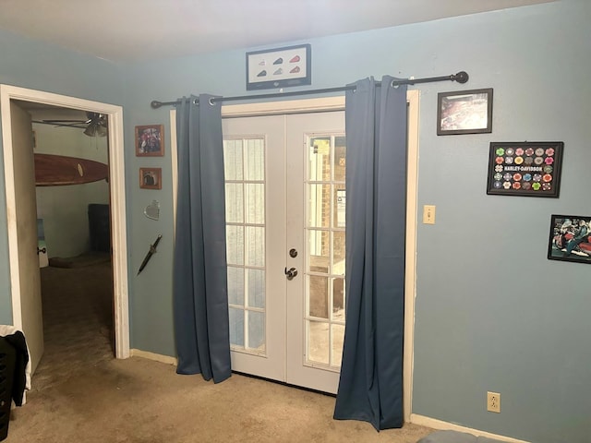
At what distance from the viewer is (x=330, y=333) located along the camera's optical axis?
2830 mm

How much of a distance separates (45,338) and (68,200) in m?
4.04

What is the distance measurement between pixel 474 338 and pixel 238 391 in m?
1.60

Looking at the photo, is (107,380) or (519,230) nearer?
(519,230)

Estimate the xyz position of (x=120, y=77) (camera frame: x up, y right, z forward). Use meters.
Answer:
(1.12, -1.37, 3.28)

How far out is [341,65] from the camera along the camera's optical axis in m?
2.58

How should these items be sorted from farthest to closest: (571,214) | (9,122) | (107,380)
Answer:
(107,380) → (9,122) → (571,214)

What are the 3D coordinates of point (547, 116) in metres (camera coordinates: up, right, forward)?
(0.53, 1.28, 2.14)

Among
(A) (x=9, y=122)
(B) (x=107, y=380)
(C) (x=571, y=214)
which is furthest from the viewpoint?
(B) (x=107, y=380)

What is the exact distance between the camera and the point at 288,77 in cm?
273

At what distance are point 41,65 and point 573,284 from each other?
3.41 metres

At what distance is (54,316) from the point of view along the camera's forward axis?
458 cm

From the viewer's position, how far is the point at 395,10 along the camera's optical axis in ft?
7.18

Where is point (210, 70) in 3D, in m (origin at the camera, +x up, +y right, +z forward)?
(1.07, -0.61, 2.98)

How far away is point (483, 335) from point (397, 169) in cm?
106

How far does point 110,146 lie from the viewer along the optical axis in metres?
3.26

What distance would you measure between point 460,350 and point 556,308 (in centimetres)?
56

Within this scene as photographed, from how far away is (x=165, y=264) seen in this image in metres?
3.32

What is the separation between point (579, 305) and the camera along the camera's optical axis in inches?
84.9

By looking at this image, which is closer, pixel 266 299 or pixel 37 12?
pixel 37 12

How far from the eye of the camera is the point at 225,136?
9.90 ft

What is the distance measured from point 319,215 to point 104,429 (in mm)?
1845
